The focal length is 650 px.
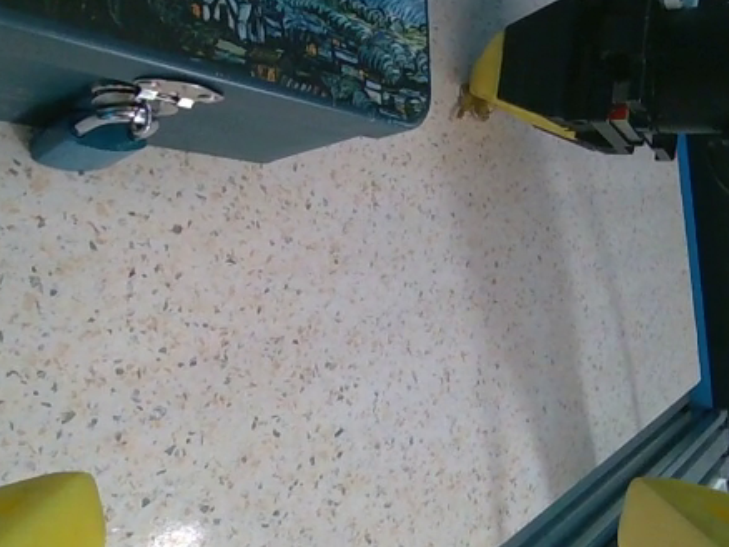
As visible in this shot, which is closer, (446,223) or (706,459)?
(446,223)

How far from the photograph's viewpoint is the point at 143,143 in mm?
188

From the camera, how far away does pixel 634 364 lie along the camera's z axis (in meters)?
0.512

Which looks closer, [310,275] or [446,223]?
[310,275]

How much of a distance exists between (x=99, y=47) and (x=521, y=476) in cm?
33.3

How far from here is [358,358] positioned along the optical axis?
285 millimetres

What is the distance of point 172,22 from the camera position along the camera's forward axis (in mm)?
141

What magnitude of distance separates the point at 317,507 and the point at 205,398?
0.237ft

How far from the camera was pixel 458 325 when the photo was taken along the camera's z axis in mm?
341

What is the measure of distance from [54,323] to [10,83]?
73 mm

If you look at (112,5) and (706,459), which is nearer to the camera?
(112,5)

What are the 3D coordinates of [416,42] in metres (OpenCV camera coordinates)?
(0.017, -0.073, 0.206)

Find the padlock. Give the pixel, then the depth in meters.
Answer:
(105,125), 0.178 meters

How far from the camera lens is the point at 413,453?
30.9 cm

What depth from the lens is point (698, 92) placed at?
0.287 m

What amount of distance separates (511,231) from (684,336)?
0.310m

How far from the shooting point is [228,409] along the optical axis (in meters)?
0.235

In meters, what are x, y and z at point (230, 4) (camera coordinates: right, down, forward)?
(-0.032, -0.064, 0.153)
